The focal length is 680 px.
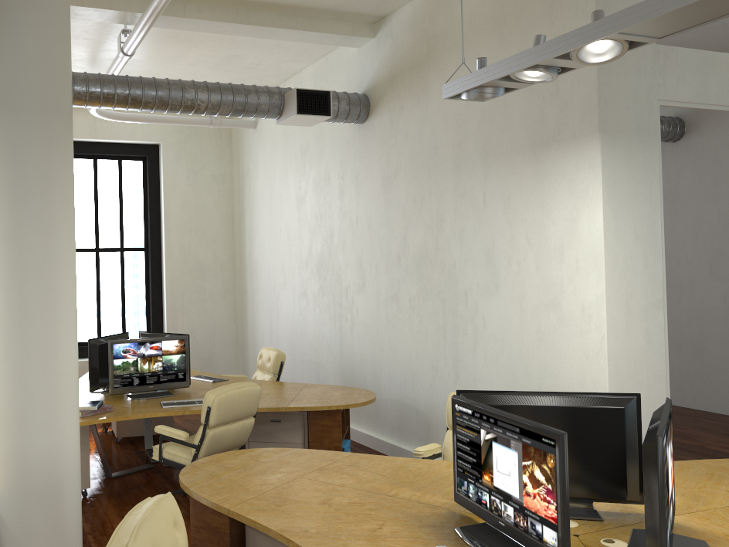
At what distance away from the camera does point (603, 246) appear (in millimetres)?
4990

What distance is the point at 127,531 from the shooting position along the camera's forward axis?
7.49 ft

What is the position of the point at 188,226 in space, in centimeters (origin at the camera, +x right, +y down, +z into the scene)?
(-275, -73, 1046)

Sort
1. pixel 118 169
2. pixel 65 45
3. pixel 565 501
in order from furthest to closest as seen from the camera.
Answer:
1. pixel 118 169
2. pixel 65 45
3. pixel 565 501

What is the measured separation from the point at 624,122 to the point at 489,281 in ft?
5.09

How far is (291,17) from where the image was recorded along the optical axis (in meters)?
6.75

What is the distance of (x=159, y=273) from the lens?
10.4 m

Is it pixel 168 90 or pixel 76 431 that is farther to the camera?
pixel 168 90

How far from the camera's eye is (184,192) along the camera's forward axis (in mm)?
10442

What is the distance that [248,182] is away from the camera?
10292 millimetres

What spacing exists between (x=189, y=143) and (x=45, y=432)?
25.6 feet

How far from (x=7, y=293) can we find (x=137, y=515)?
60.5 inches

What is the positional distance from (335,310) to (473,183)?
8.75 feet

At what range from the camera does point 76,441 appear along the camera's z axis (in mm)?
3531

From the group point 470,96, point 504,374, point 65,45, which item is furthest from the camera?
point 504,374

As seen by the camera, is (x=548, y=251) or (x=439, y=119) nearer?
(x=548, y=251)

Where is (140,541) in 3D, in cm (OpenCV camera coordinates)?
(-75, 92, 224)

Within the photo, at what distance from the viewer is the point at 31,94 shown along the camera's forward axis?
10.8 ft

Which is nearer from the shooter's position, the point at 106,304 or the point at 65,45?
the point at 65,45

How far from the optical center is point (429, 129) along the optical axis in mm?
6518

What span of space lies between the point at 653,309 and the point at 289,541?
333cm

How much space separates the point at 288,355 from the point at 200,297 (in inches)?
85.5

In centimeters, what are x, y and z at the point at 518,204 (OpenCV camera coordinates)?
(115, -53, 562)
